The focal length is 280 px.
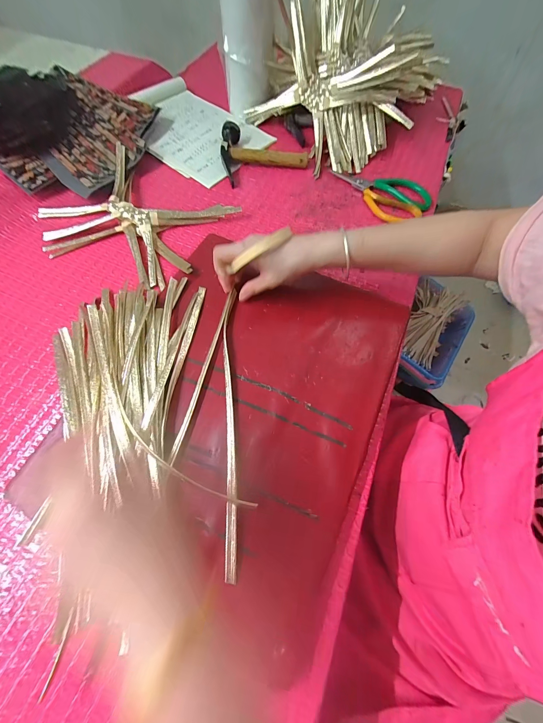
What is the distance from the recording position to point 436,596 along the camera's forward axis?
0.984 feet

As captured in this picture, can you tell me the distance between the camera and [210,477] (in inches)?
10.89

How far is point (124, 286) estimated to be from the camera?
0.399 metres

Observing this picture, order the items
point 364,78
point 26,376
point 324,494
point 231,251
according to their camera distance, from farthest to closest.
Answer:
1. point 364,78
2. point 26,376
3. point 231,251
4. point 324,494

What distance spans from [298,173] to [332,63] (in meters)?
0.189

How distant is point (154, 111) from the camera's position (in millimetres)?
519

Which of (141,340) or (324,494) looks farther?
(141,340)

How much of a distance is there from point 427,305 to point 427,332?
9.8 cm

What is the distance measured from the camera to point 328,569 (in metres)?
0.262

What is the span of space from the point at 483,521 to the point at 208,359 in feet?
0.945

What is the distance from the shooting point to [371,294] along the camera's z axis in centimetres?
38.0

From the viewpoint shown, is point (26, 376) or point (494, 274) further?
point (26, 376)

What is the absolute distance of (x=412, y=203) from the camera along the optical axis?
0.467 meters

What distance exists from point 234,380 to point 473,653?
0.357m

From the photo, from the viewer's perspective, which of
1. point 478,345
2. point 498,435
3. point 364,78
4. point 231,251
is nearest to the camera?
point 498,435

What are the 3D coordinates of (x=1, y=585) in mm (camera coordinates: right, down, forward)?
(-247, 205, 256)

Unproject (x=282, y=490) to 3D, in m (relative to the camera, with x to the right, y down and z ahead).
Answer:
(0.011, 0.128, 0.278)

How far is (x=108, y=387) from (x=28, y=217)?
375mm

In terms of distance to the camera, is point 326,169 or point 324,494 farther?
point 326,169

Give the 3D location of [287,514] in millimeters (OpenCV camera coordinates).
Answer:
(15, 147, 269)

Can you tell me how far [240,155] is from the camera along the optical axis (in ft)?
1.645

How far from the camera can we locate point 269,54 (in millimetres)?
512

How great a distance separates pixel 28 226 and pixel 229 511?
20.82 inches
